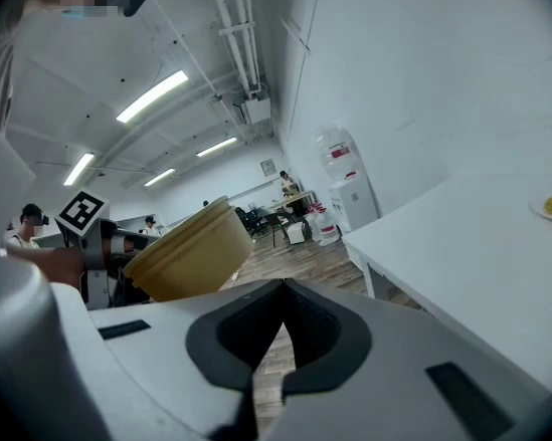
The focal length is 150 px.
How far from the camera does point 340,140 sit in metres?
1.110

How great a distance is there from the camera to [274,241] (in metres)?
3.348

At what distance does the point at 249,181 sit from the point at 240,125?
76.95 inches

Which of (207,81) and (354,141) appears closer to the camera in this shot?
(354,141)

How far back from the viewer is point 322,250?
2.074m

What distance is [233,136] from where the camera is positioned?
392.2 cm

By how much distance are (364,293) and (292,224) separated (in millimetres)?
2002

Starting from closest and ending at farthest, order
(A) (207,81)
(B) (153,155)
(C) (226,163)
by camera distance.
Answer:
(A) (207,81) < (B) (153,155) < (C) (226,163)

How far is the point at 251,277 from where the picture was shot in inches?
84.91

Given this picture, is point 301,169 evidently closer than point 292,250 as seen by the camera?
No

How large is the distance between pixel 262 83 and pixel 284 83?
79.0 centimetres

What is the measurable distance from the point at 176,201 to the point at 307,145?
17.507 feet

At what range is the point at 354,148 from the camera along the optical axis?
3.615 ft

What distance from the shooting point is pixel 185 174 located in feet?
16.754

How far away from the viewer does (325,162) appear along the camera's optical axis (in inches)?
48.96

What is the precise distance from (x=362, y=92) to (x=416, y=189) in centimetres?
70.3

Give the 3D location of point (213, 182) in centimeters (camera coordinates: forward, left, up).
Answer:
(520.7, 227.3, 135.1)

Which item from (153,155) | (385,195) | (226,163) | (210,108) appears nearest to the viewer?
(385,195)

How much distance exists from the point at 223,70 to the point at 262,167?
10.789ft

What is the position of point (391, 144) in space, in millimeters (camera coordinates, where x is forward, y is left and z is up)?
(703, -700, 453)

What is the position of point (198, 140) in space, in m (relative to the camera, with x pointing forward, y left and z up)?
(3.927, 2.355, 2.349)

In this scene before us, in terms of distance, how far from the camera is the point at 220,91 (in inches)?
91.90

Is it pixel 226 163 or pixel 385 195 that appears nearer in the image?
pixel 385 195
